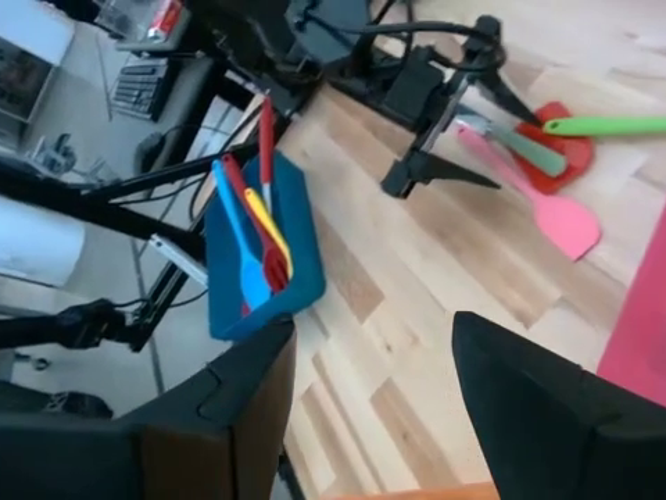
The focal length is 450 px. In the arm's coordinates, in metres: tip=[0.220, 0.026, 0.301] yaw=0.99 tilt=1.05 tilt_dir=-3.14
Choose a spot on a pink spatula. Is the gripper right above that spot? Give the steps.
Pink spatula: at (566, 222)
Where the gripper would land: (661, 419)
Gap right in the picture ≈ -0.028 m
Gap up in the picture ≈ 0.166 m
Picture right, in the arm's axes = (cos(yaw), sin(yaw)) = (cos(0.99), sin(0.99)) = (0.549, 0.836)
Picture up, in the arm's axes = (-sin(yaw), cos(yaw)) = (-0.836, 0.549)
Move = gap right · picture right + gap up · picture up = -0.028 · (0.549, 0.836) + 0.166 · (-0.836, 0.549) = (-0.154, 0.068) m
New position = tip + move = (0.220, 0.026) + (-0.154, 0.068) = (0.066, 0.094) m
Distance to move = √((-0.154)² + 0.068²) = 0.168 m
Lined up (within 0.02 m)? 0.168 ≥ 0.02, so no
